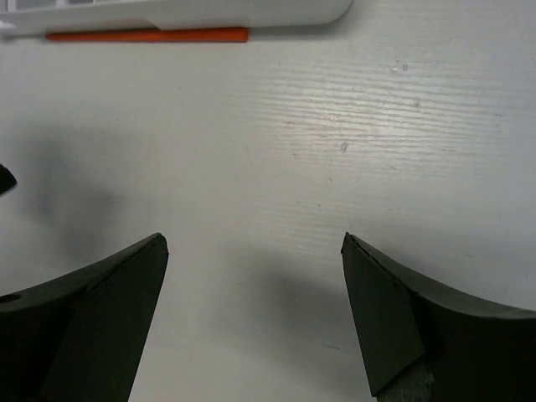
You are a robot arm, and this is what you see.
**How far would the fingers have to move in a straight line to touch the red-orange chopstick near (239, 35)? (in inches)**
roughly 5.7 in

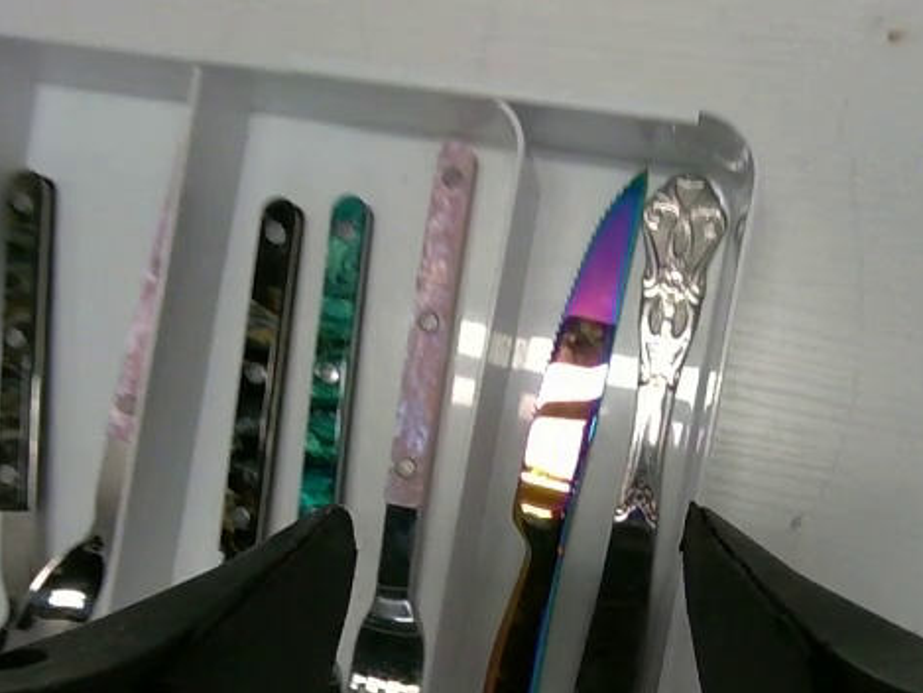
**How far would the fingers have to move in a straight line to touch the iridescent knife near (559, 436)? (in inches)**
roughly 3.8 in

